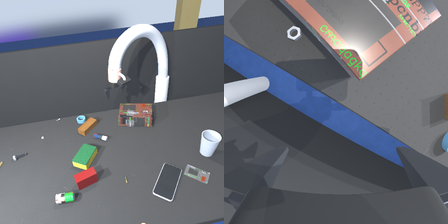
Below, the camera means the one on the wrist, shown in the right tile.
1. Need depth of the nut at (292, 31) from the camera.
The camera is 150 millimeters from the nut at (292, 31).
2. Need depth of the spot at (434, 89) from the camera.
The camera is 178 millimeters from the spot at (434, 89).
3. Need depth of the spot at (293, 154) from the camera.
The camera is 480 millimeters from the spot at (293, 154).
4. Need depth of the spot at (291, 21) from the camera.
The camera is 150 millimeters from the spot at (291, 21).
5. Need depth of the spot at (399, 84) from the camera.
The camera is 176 millimeters from the spot at (399, 84).
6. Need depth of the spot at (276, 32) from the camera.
The camera is 153 millimeters from the spot at (276, 32).
